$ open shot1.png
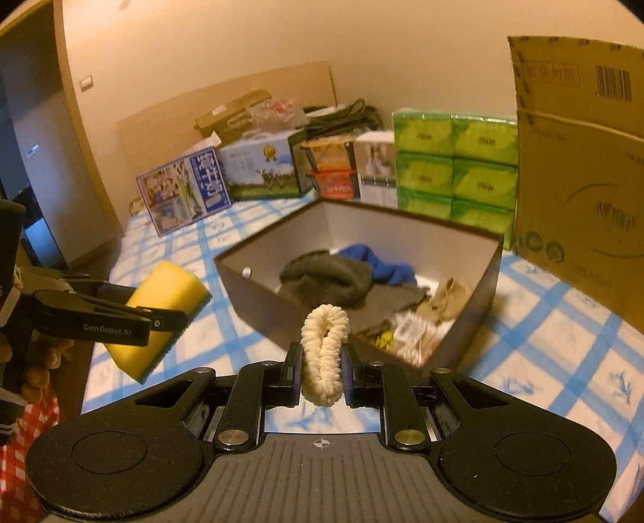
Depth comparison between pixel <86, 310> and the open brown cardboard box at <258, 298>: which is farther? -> the open brown cardboard box at <258, 298>
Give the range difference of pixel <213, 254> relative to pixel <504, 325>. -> 33.8 centimetres
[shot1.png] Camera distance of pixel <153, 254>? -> 79.0 centimetres
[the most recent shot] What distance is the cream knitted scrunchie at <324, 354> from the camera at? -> 13.0 centimetres
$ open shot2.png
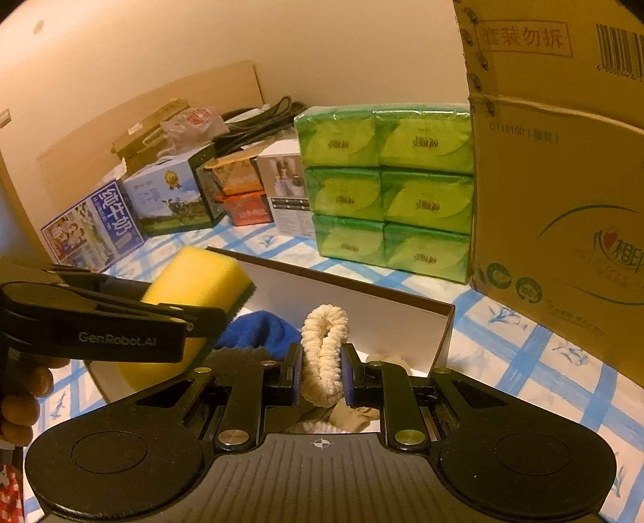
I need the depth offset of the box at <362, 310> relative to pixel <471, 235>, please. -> -6.4 centimetres
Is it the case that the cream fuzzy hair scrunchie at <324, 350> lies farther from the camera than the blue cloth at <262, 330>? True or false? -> false
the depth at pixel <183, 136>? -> 103.4 centimetres
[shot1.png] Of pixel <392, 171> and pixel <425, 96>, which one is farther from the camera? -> pixel <425, 96>
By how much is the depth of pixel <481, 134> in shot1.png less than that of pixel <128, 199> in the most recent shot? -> 29.5 centimetres
